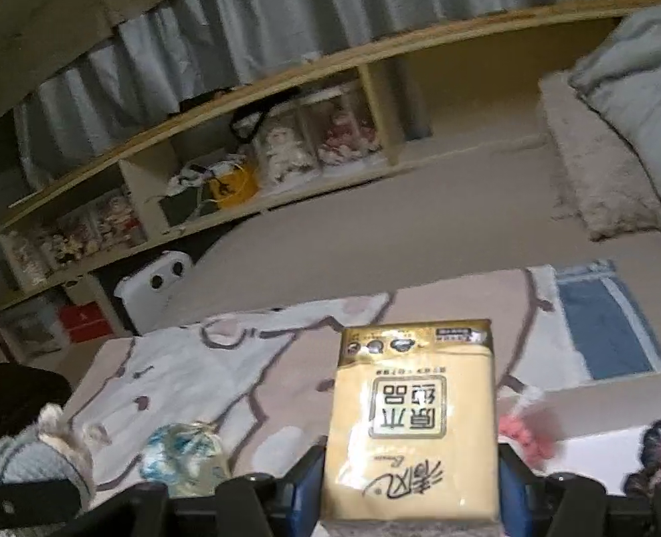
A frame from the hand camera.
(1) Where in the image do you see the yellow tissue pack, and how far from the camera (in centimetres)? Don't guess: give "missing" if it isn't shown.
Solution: (414,424), 13 cm
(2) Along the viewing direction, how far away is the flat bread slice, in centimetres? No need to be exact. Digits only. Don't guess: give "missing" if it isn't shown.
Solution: missing
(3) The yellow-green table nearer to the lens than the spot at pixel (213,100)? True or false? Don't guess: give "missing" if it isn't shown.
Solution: missing
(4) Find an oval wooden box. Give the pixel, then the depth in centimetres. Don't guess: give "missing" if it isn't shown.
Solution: missing
